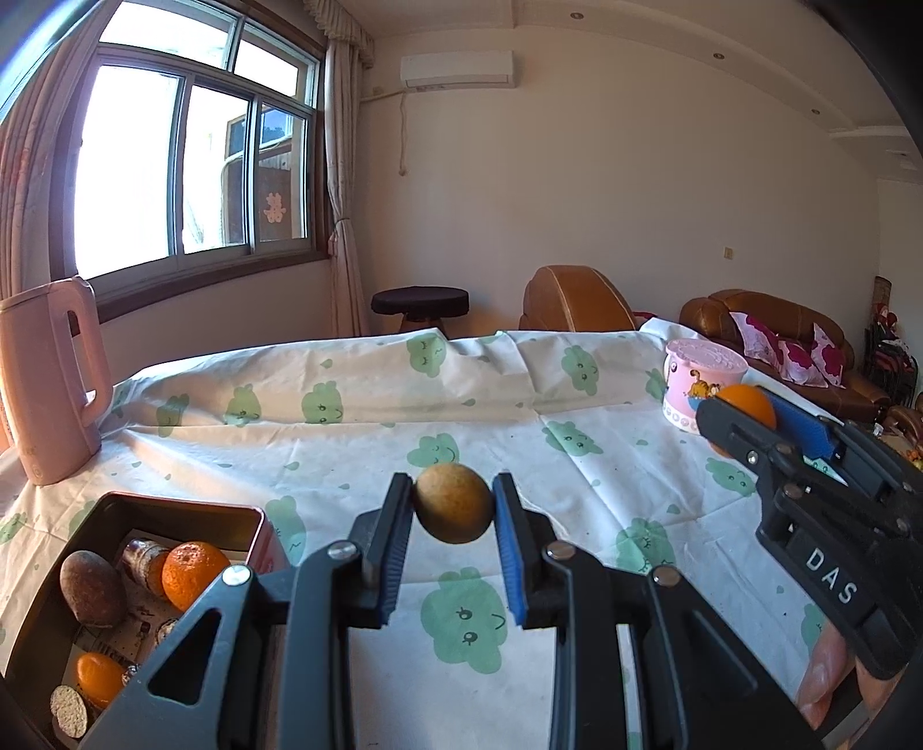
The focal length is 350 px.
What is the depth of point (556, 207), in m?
2.084
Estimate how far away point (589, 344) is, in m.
0.407
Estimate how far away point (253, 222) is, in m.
1.436
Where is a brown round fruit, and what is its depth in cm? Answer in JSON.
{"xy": [453, 503], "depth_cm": 10.4}
